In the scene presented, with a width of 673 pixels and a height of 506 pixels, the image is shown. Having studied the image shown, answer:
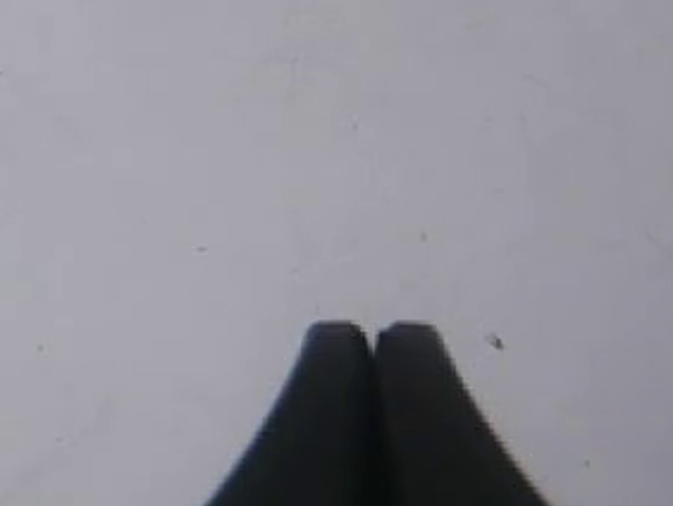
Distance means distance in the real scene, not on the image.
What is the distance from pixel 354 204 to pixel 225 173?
0.132 ft

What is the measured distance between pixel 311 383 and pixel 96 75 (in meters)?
0.274

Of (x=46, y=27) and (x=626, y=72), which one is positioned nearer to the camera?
(x=626, y=72)

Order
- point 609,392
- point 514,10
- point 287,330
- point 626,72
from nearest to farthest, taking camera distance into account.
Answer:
point 609,392 < point 287,330 < point 626,72 < point 514,10

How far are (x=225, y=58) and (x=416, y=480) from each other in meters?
0.275

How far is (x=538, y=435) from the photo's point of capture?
25.4 cm

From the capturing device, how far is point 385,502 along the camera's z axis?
0.094 m

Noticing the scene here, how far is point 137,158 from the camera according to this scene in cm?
33.3

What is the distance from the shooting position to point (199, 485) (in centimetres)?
26.7

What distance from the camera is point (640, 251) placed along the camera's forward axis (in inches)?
10.85

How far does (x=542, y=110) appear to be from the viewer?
30.9cm

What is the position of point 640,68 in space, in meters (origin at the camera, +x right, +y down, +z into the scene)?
(0.082, -0.049, 0.310)

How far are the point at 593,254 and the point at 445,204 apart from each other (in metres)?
0.040

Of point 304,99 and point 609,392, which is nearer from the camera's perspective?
point 609,392

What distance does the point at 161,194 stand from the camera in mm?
322

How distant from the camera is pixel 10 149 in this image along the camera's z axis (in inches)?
13.66

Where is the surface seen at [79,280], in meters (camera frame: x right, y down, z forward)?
(-0.066, 0.007, 0.310)

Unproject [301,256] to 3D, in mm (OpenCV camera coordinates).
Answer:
(-9, 1, 298)

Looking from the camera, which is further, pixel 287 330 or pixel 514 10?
pixel 514 10

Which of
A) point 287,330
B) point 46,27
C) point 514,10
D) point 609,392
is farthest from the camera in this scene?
point 46,27

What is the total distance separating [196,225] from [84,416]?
0.057m

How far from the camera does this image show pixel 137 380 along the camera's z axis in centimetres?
28.7
